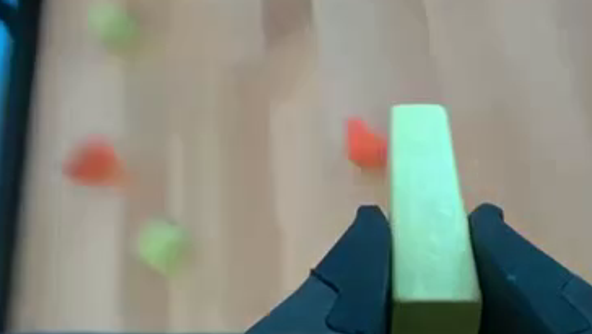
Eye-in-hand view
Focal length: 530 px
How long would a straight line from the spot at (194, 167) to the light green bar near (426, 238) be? ~381 mm
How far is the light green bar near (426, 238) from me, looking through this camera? ~91 mm
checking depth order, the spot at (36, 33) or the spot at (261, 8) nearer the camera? the spot at (261, 8)
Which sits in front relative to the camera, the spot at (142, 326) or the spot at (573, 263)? the spot at (573, 263)
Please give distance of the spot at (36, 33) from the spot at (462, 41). ~438 mm
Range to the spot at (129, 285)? ~442 mm
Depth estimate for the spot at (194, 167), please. ~457 mm
